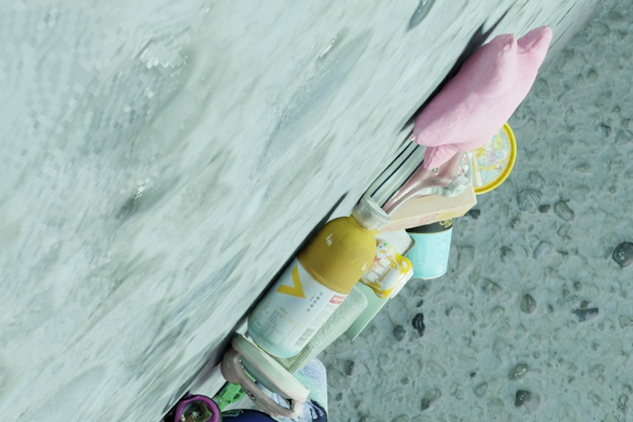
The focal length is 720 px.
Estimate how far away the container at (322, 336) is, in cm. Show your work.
Edge pixels: (284, 368), (364, 295)
Actual size across the line of sight ≈ 13.6 cm
Size in the image = √((364 − 284)² + (368 − 295)²) = 108 px
Depth = focal length × actual size / size in the image = 720 × 13.6 / 108 = 90.7 cm
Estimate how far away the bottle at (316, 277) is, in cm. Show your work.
Edge pixels: (380, 208), (260, 349)
Actual size across the line of sight ≈ 19.3 cm
Size in the image = √((380 − 260)² + (349 − 208)²) = 185 px
Depth = focal length × actual size / size in the image = 720 × 19.3 / 185 = 75.1 cm
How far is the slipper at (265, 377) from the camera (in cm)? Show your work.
Edge pixels: (226, 352), (301, 412)
Actual size across the line of sight ≈ 11.5 cm
Size in the image = √((301 − 226)² + (412 − 352)²) = 96 px
Depth = focal length × actual size / size in the image = 720 × 11.5 / 96 = 86.2 cm
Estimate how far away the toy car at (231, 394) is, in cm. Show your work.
Edge pixels: (217, 404), (241, 386)
Actual size across the line of sight ≈ 4.9 cm
Size in the image = √((241 − 217)² + (404 − 386)²) = 30 px
Depth = focal length × actual size / size in the image = 720 × 4.9 / 30 = 117.6 cm
